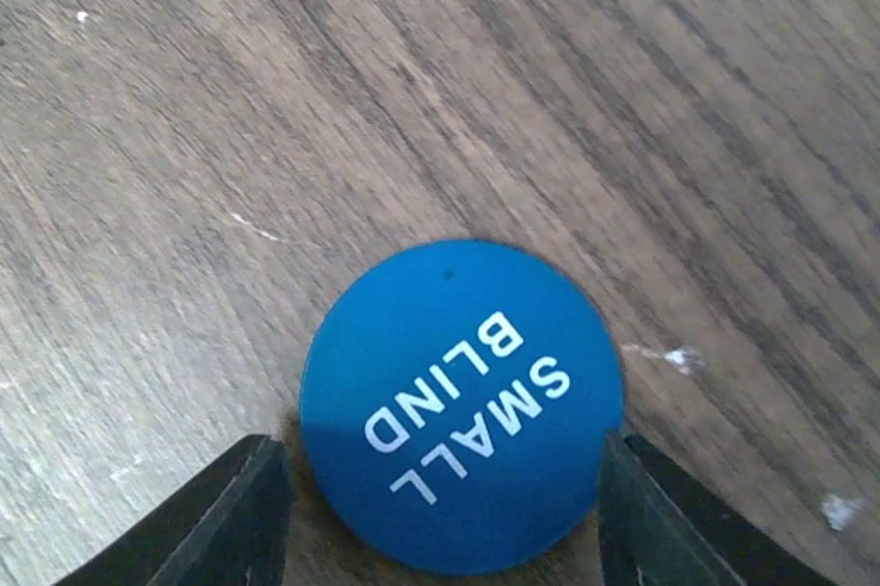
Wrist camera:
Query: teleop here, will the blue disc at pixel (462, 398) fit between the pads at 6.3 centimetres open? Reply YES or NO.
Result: YES.
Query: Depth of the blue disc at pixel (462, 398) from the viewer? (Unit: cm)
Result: 9.3 centimetres.
